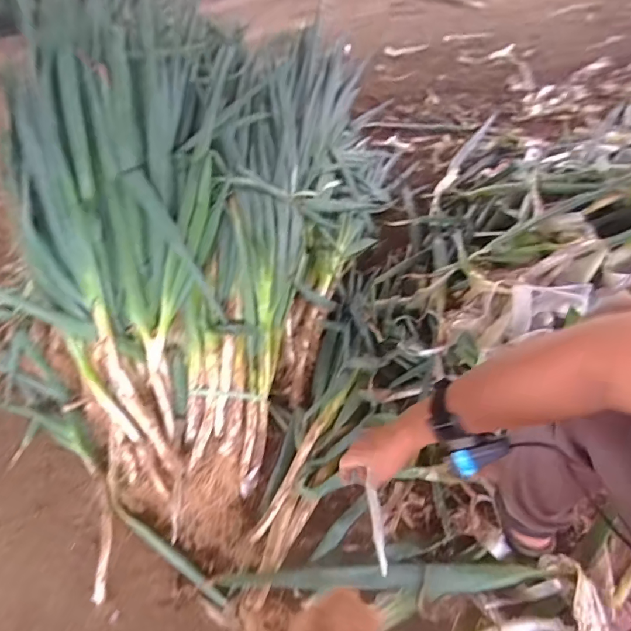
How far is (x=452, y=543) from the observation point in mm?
696

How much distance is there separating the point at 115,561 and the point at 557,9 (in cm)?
238.5

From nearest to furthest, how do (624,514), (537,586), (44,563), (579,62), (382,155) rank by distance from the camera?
1. (624,514)
2. (537,586)
3. (44,563)
4. (382,155)
5. (579,62)

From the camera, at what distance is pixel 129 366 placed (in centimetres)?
79.3

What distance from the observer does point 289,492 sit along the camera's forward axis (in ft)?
2.51

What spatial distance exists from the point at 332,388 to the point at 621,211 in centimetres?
65.0

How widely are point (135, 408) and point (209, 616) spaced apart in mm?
385

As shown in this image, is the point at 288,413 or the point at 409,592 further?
the point at 288,413

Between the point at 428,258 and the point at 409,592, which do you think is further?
the point at 428,258

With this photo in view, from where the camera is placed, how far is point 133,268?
76.8cm

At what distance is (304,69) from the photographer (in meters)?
1.04

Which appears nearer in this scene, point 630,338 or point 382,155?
point 630,338

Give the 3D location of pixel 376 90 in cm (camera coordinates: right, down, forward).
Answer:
(23.3, -86.4, 178.7)

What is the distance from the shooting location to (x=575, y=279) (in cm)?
83.2

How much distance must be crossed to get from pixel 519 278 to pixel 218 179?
0.60m

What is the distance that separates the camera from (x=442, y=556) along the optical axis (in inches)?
27.06

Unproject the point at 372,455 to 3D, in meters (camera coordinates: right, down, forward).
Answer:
(0.069, 0.175, 0.524)

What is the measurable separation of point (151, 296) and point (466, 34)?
178.1 centimetres

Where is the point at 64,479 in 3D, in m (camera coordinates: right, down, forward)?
(-0.541, 0.355, 0.872)

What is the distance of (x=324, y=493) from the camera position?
2.533ft

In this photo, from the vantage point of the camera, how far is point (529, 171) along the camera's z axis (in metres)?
1.18

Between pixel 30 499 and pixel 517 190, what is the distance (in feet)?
4.40

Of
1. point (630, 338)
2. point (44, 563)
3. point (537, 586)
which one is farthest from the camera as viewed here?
point (44, 563)
